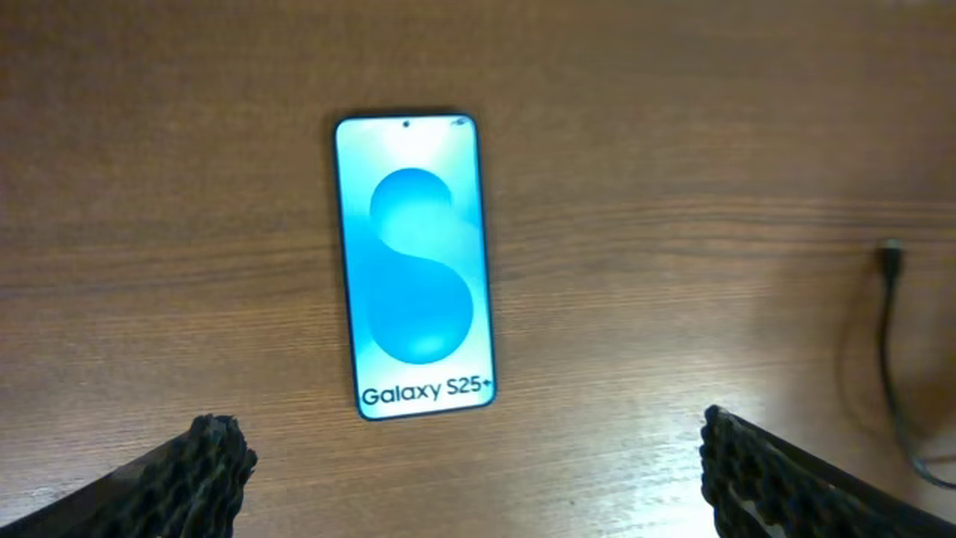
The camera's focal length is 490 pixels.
check: width of the phone < 6.7 inches?

Yes

Let me know the length of the phone. Use a full sentence.

End to end, the phone spans about 6.1 inches.

